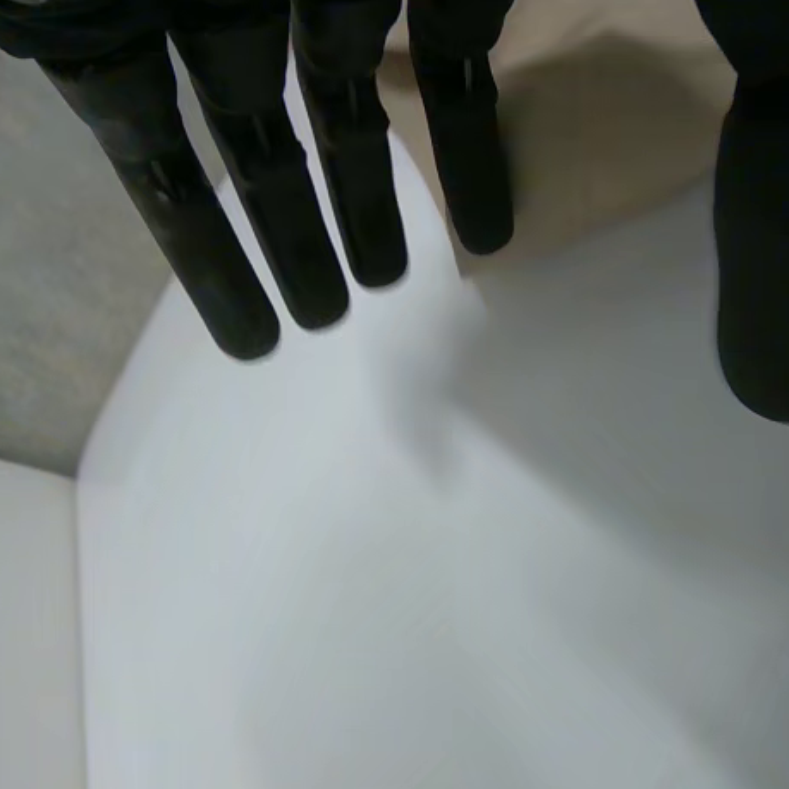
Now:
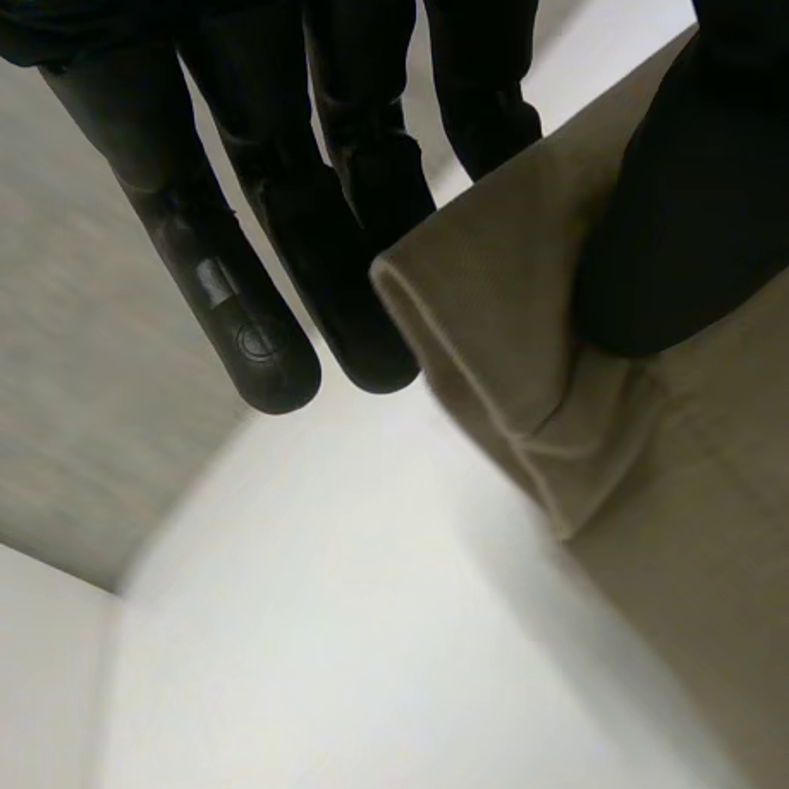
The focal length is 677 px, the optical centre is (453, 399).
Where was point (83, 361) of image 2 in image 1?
out of view
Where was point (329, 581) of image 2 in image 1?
[342, 400]
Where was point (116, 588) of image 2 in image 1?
[74, 471]
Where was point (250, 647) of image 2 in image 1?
[244, 507]
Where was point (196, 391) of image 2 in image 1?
[115, 212]
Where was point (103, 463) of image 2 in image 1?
[15, 320]
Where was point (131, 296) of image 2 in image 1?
out of view
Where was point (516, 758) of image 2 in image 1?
out of view
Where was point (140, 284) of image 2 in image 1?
out of view
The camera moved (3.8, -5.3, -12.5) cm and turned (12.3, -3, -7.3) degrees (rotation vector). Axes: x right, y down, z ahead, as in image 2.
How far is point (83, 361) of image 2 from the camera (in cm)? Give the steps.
Same point in image 1: out of view, so can't triangulate
Estimated depth ≈ 64.2 cm
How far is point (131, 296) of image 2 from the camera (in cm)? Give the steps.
Same point in image 1: out of view, so can't triangulate
Estimated depth ≈ 64.0 cm
